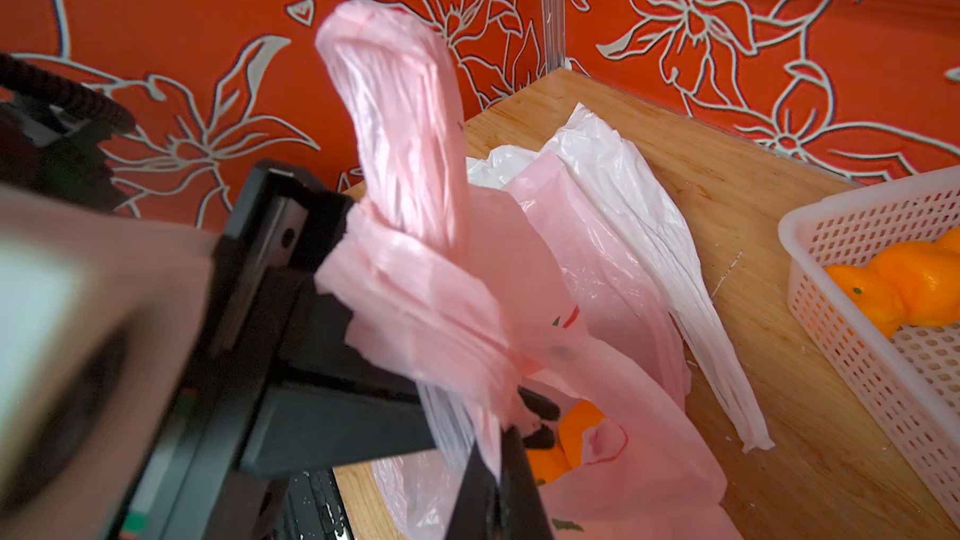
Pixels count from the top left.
Query: Does the basket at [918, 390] appear on the right-hand side relative to the gripper?
[a] Yes
[b] No
Result: [a] Yes
Query: how far forward must the claw go to be level with the pink plastic bag at [451, 235]
[a] 31 millimeters
[b] 18 millimeters
Result: [b] 18 millimeters
Query: What's the left-right and up-down distance between where the gripper is pointing and the pink plastic bag at [451, 235]?
[a] left by 13 millimeters, down by 50 millimeters
[b] left by 13 millimeters, up by 50 millimeters
Result: [b] left by 13 millimeters, up by 50 millimeters
